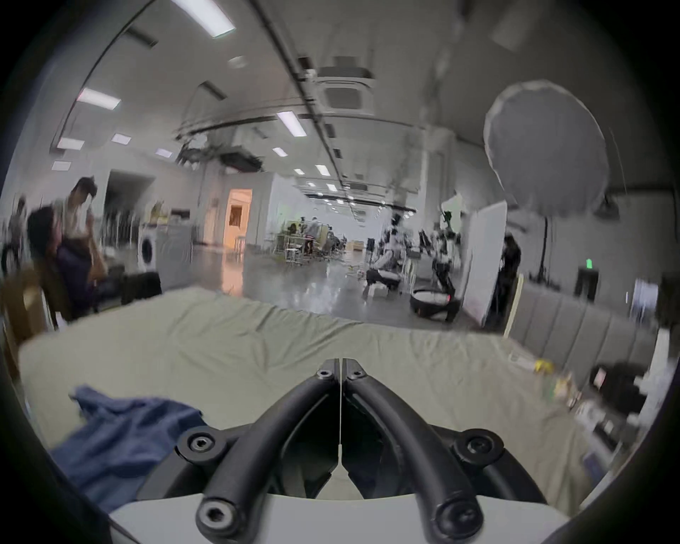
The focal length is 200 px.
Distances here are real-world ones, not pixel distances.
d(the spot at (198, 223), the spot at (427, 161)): 795 cm
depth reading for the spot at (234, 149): 524 cm
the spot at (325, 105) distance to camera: 274 cm
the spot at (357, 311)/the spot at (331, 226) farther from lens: the spot at (331, 226)
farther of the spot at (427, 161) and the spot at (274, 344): the spot at (427, 161)
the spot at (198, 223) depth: 594 cm
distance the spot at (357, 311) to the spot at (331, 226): 468 cm
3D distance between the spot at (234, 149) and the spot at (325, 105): 421 cm
